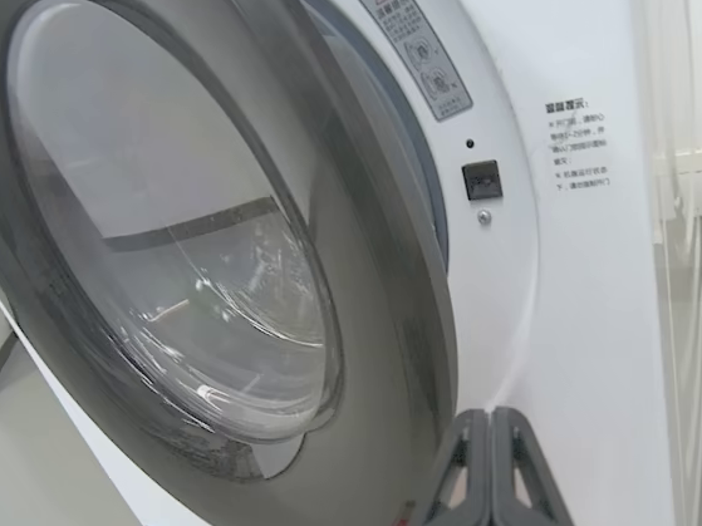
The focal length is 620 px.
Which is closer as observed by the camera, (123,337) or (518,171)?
(518,171)

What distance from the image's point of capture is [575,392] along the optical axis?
0.386m

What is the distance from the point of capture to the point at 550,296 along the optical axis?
1.211 feet

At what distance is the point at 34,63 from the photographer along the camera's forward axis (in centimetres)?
46.9

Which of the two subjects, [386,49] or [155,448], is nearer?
[386,49]

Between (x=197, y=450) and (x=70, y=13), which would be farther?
(x=197, y=450)

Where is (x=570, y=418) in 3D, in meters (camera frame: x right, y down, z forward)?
(0.148, 0.106, 0.395)

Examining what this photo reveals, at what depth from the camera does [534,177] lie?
344 millimetres

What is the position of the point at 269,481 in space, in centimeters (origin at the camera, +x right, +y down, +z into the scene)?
(-6.4, 17.1, 48.5)

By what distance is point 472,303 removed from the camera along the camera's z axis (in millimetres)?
416

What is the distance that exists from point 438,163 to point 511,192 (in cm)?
5.0

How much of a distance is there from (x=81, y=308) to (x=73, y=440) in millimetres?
841

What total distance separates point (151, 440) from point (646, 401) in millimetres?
417

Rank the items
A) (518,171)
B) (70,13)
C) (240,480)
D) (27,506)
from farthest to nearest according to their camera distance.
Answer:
(27,506) > (240,480) > (70,13) > (518,171)

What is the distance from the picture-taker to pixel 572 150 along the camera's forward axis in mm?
328

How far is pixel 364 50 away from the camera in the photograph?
38.4cm

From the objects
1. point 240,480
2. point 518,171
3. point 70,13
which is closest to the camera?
point 518,171

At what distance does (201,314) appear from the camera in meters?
0.553

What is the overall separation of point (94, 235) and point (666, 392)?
0.463 metres

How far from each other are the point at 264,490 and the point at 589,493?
0.829 ft

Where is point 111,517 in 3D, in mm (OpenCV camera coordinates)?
(-370, 398, 999)

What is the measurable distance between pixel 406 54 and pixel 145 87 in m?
0.185

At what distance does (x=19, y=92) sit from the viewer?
49.1 cm
